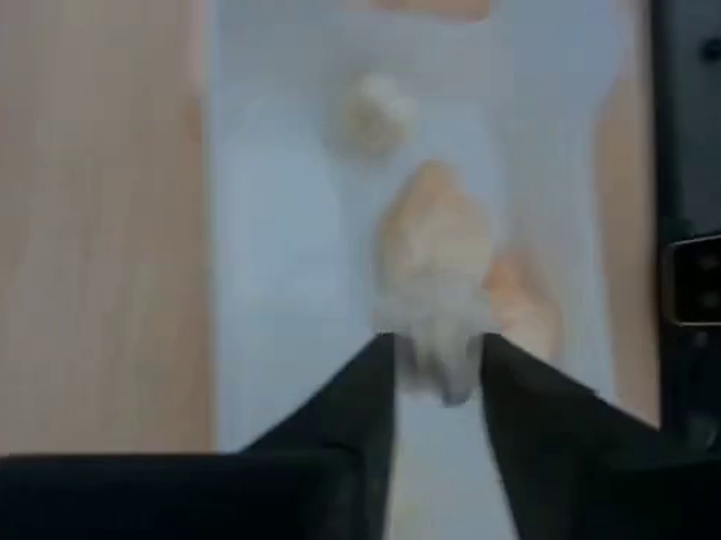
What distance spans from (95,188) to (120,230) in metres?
0.02

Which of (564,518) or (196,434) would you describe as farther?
(196,434)

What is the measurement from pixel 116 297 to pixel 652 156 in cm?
27.6

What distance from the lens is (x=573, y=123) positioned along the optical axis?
0.25 metres

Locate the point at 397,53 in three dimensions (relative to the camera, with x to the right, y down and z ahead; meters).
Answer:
(0.018, -0.103, 0.232)

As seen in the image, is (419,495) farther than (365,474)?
Yes

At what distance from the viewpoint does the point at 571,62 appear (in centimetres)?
25.7

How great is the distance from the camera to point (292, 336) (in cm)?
20.1

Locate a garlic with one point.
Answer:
(442, 338)

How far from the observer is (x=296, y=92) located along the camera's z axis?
0.710 ft

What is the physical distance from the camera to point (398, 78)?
0.753ft

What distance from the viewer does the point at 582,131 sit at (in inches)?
9.94

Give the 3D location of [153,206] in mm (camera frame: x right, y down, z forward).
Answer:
(-81, -25, 197)

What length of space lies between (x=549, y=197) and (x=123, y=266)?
0.641ft

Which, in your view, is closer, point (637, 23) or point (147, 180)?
point (147, 180)

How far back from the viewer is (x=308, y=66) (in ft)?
0.72

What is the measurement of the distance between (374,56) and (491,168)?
0.08 metres

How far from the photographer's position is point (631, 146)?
0.851 feet
